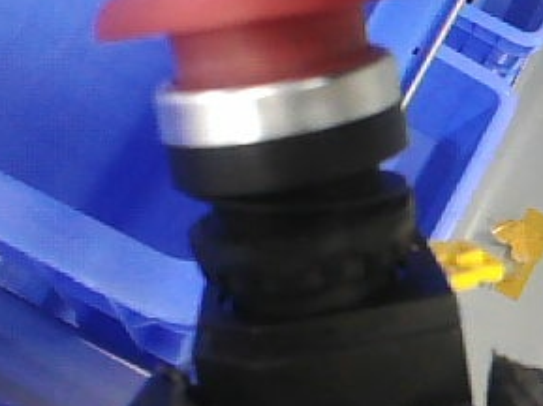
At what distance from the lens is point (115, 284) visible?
22.3 centimetres

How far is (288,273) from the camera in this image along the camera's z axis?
4.39 inches

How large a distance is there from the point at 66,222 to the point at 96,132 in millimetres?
189

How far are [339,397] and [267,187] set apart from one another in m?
0.028

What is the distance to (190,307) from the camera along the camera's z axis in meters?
0.222

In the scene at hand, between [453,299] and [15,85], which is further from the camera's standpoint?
[15,85]

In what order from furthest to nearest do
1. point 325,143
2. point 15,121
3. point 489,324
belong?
1. point 489,324
2. point 15,121
3. point 325,143

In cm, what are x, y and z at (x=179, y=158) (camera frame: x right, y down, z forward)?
(-1.1, -0.5, 11.3)

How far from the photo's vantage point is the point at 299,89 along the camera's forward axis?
10.5 centimetres

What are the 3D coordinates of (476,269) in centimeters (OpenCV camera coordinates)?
(4.6, 1.5, 20.5)

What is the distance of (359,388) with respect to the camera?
11.4 cm

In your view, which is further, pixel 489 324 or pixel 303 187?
pixel 489 324

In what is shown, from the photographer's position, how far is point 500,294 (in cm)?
120.0

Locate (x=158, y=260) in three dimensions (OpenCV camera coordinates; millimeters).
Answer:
(-27, 14, 226)

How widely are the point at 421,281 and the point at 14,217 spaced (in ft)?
0.450

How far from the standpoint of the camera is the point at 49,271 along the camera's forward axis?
9.21 inches

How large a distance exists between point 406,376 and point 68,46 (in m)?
0.338

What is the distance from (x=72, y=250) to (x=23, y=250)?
0.037 feet

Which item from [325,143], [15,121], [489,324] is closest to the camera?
[325,143]

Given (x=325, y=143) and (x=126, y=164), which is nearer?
(x=325, y=143)

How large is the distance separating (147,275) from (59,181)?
0.618 feet

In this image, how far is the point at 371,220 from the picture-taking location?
11.3cm

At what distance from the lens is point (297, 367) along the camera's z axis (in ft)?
0.371
